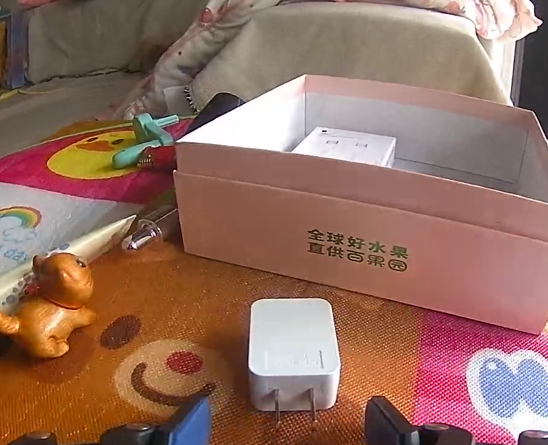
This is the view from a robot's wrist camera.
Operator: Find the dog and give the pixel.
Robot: x=52, y=308
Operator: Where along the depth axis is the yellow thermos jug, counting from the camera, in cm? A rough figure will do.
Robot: Not in the image.
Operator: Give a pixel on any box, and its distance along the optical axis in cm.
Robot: x=370, y=247, 21 cm
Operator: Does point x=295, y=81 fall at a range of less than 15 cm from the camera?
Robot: Nope.
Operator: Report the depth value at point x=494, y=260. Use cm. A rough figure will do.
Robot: 19
